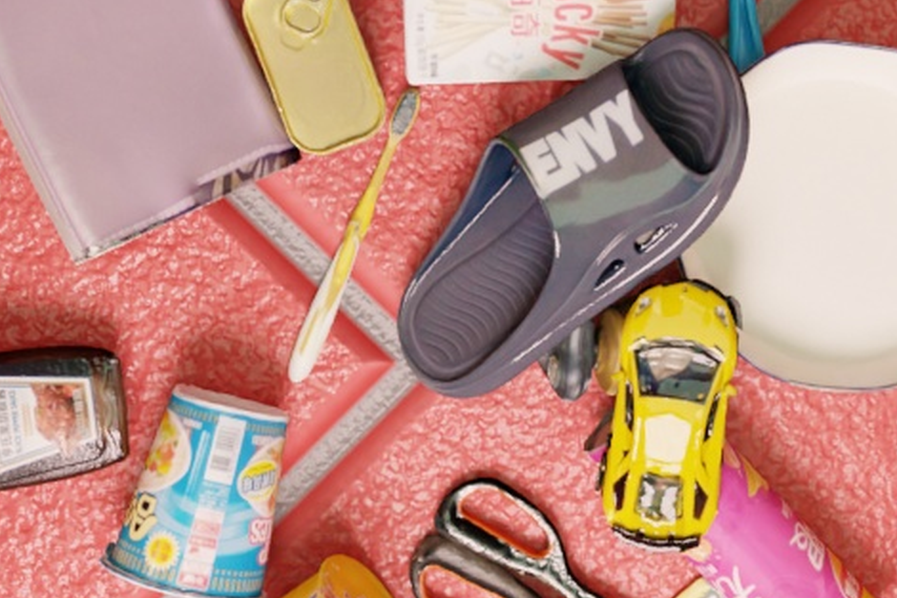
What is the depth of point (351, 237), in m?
1.038
